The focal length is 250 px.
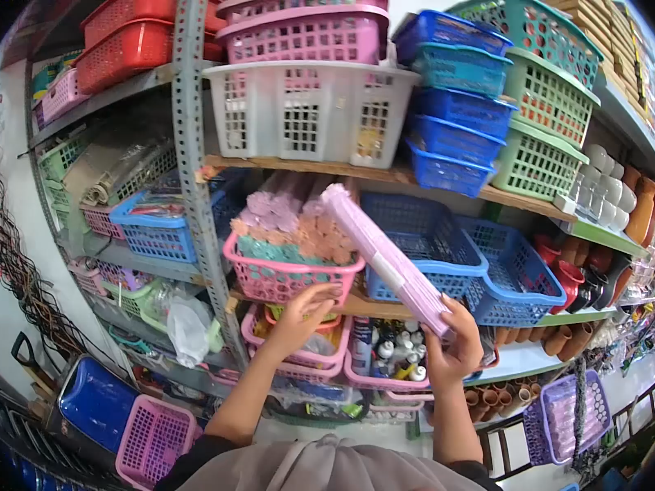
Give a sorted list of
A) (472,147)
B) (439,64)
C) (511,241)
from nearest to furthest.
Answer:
1. (439,64)
2. (472,147)
3. (511,241)

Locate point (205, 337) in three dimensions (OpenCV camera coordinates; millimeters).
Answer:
(-329, 249, 586)

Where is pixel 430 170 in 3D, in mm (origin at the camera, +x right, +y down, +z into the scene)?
(150, -110, 333)

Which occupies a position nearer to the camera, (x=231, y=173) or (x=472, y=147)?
(x=472, y=147)

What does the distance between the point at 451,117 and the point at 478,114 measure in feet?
0.14

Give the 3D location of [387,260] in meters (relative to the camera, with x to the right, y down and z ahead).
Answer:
(0.079, 0.019, 0.322)

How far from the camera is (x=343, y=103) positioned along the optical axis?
336 mm

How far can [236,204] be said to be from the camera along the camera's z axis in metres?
0.73

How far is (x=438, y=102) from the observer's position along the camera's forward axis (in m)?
0.28

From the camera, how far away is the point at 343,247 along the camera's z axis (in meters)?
0.59

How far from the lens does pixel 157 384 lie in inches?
44.18

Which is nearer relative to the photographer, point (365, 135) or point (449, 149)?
point (449, 149)

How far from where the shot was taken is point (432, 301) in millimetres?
276

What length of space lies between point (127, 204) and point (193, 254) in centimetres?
29.9

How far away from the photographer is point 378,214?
2.906 ft

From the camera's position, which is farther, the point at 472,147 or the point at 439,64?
the point at 472,147

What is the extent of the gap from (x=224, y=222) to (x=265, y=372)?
0.47m

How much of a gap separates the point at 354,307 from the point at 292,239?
228 millimetres

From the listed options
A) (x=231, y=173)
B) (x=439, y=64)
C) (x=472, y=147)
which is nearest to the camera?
(x=439, y=64)

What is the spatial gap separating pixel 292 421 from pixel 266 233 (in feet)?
3.39

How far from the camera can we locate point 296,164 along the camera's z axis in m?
0.41

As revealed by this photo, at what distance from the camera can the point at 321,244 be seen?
592 millimetres

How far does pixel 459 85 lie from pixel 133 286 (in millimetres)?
956
